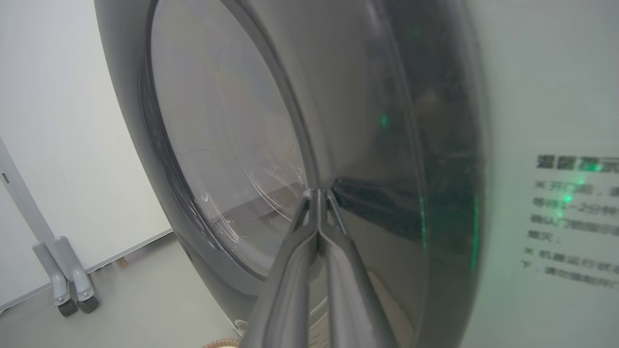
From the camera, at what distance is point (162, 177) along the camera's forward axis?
0.372 metres

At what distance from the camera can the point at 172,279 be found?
0.855 meters

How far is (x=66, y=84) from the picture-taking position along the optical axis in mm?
885

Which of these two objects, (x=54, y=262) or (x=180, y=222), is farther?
(x=54, y=262)

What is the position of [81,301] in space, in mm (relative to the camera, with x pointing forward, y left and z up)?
(820, 821, -404)

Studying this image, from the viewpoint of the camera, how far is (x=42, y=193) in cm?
89.4

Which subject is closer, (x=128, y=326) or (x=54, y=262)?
(x=128, y=326)

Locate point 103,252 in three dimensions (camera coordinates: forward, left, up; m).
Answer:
(1.042, 0.920, -0.280)

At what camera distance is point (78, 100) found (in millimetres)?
915

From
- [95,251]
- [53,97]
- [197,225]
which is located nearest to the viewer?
[197,225]

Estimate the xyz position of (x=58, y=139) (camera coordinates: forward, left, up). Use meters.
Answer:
(0.899, 0.986, 0.203)

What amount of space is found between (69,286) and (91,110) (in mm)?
724

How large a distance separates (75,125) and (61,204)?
32.8cm

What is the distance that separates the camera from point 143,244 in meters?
1.145

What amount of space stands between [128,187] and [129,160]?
4.76 inches

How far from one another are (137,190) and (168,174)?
36.02 inches

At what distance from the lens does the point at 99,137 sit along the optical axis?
3.206 feet

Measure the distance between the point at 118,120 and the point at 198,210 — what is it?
0.954m

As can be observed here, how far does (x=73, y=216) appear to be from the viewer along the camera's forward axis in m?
0.963

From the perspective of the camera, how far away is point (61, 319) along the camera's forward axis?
788mm

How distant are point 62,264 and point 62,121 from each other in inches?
23.07

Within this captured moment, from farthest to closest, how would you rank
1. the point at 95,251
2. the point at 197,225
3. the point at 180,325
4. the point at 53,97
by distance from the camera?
the point at 95,251 → the point at 53,97 → the point at 180,325 → the point at 197,225

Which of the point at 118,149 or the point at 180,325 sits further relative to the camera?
the point at 118,149
